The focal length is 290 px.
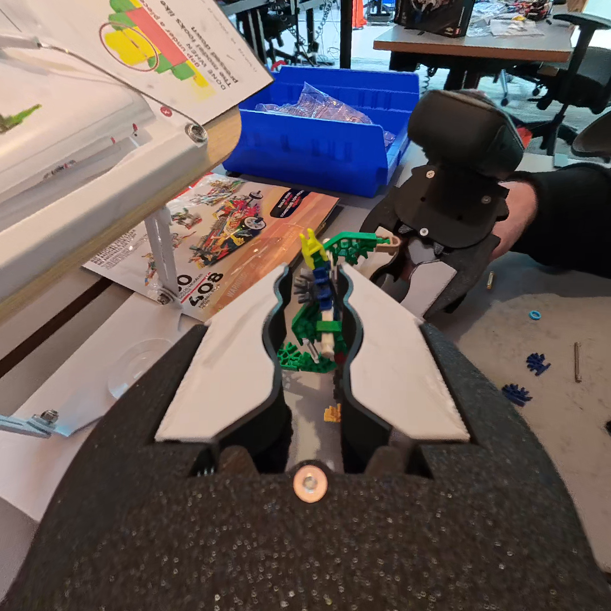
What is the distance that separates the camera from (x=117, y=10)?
0.174 metres

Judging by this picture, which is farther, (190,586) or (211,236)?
(211,236)

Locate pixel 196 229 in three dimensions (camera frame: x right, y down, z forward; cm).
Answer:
(-14.4, -10.2, 39.2)

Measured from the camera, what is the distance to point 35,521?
0.212 metres

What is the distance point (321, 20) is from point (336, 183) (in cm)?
374.2

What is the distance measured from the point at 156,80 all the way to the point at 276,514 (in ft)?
0.769

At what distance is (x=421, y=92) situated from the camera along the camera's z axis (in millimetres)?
2152

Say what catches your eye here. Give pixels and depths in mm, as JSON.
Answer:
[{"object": "blue bin", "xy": [306, 153], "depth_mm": 404}, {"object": "stand", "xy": [113, 189], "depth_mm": 135}, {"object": "black sleeve", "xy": [588, 220], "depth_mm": 244}]

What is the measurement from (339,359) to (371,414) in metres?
0.091

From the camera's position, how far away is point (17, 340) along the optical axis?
31.1cm

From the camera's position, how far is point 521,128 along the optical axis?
4.781ft

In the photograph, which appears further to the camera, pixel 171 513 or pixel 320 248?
pixel 320 248

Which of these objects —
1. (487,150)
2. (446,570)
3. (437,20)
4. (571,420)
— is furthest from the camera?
(437,20)

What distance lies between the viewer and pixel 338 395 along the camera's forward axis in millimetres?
215

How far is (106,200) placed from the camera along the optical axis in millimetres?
133

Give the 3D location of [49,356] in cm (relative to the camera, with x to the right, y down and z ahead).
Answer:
(-24.8, 4.9, 29.5)

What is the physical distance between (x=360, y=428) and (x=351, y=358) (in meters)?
0.026

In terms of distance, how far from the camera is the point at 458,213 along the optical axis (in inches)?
7.85
